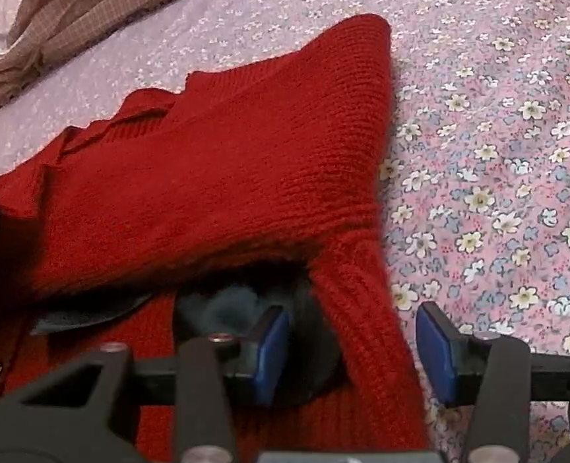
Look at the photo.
The spot at column 156, row 83 is more remote from the camera than the spot at column 193, row 326 by 24.4 centimeters.
The spot at column 88, row 314 lies at roughly 21.4 centimeters from the camera.
Along the camera's viewing axis, the spot at column 39, row 245 is 24.9 centimeters out.
The spot at column 548, row 164 is at a depth of 17.5 centimeters.
Measured point to point, the spot at column 39, row 245 and the spot at column 88, row 314 are 6.4 centimeters apart.
Ranking the spot at column 470, row 20 and the spot at column 210, row 228 by depth, the farther comes out as the spot at column 470, row 20.
